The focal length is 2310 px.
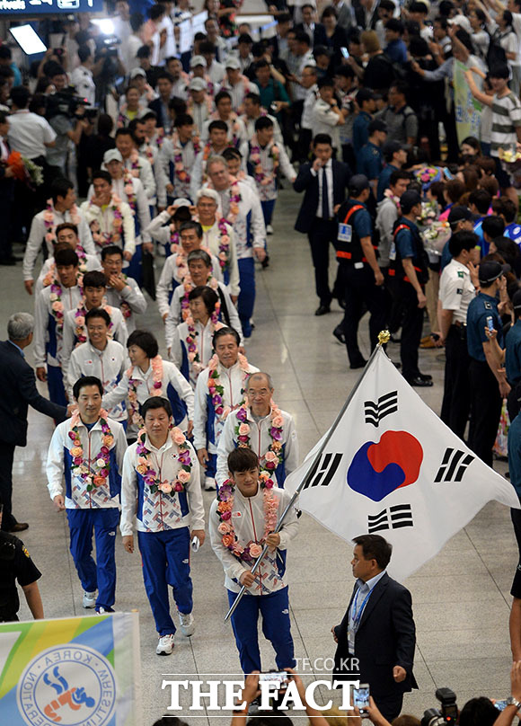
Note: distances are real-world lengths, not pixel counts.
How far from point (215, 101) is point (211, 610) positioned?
15.6m

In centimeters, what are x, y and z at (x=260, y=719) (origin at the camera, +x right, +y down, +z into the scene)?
(0, 136, 881)

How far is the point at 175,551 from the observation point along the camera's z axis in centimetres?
1458

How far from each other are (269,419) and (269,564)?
2.03 meters

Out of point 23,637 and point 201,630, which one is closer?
point 23,637

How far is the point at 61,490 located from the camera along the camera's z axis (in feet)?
49.4

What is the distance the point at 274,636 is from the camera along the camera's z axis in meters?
13.5

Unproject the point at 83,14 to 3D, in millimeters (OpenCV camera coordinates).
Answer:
(-2972, -5861, 38906)

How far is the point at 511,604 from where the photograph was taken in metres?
15.6

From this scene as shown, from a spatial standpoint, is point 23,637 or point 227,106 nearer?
point 23,637

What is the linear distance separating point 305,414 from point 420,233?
2788mm

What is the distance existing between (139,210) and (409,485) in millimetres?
13290

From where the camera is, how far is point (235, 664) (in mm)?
14422

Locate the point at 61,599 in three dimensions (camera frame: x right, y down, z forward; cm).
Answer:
(-138, 164, 1605)

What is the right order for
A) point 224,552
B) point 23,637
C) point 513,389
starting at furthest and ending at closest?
point 513,389
point 224,552
point 23,637

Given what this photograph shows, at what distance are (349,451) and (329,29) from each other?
2831 cm

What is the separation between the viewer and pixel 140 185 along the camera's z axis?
25.5 metres

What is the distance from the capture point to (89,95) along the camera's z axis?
36125 mm

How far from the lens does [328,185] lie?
25.5 meters

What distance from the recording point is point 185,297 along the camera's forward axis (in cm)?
1980

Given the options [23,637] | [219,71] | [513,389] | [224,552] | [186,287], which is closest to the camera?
[23,637]

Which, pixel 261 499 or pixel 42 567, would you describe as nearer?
pixel 261 499

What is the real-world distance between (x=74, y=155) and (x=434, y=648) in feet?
69.6
